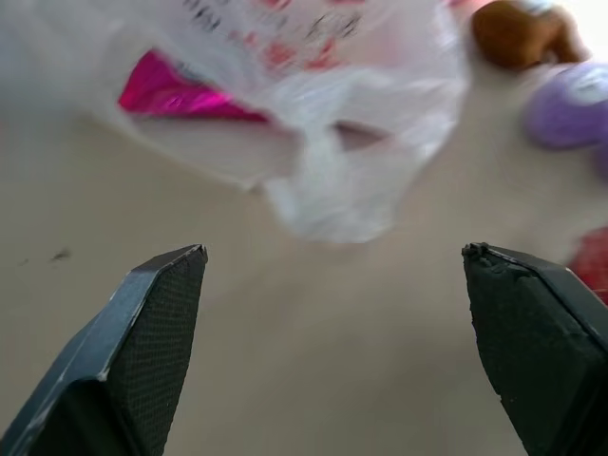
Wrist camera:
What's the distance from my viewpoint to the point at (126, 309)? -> approx. 2.5in
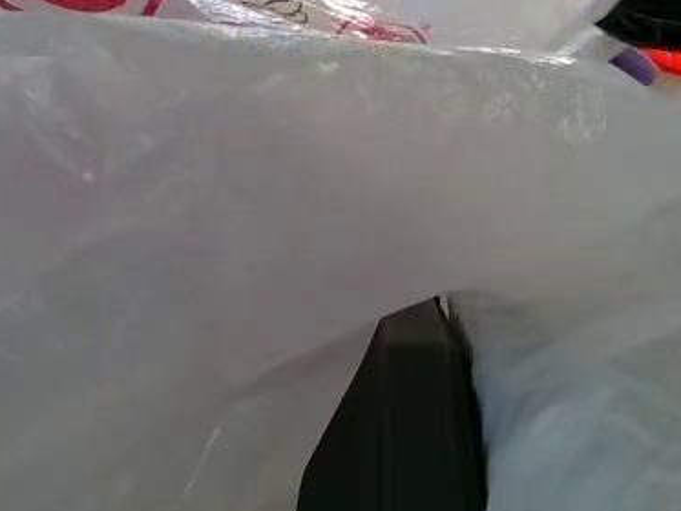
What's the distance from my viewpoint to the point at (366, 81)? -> approx. 3.5in
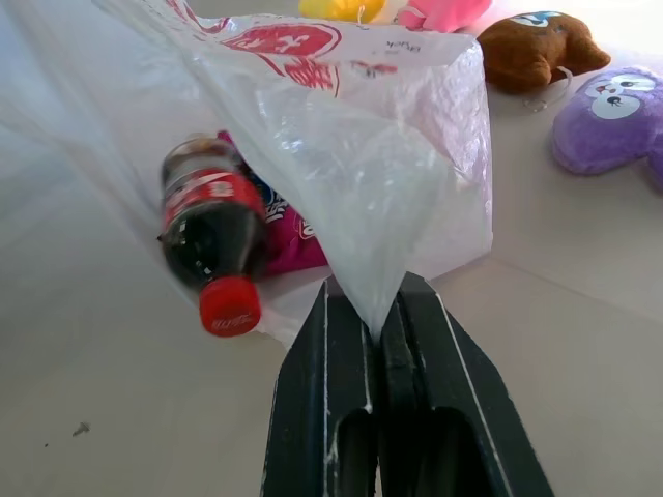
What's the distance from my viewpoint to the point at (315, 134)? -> approx. 3.6in
